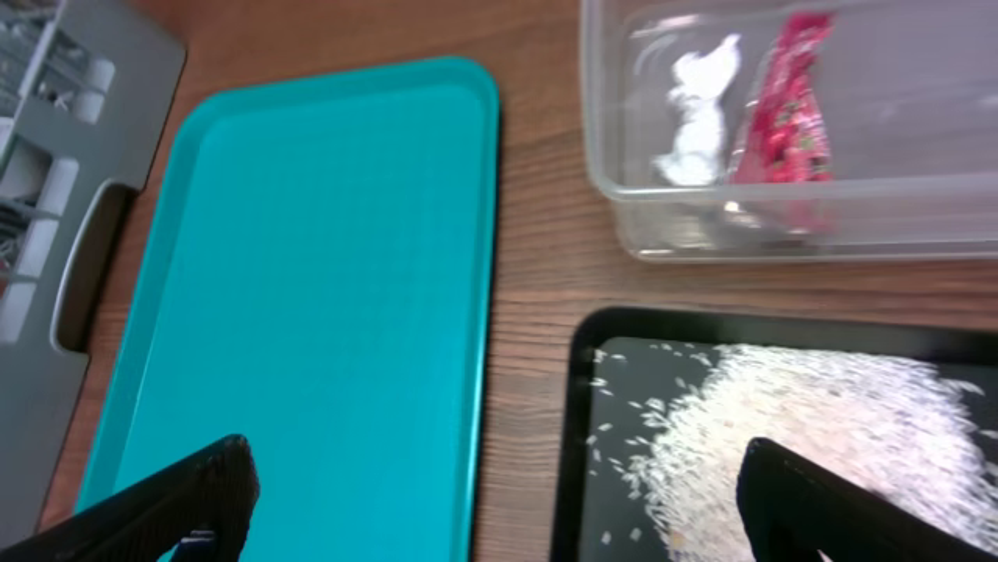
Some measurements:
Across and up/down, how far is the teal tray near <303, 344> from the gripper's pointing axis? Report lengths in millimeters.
left by 142 and down by 126
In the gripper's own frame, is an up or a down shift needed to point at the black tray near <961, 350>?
down
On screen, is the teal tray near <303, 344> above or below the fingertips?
above
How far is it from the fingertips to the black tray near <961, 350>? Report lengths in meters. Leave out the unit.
0.288
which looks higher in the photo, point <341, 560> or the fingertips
the fingertips
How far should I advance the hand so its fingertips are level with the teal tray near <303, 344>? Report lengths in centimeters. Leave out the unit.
24.4
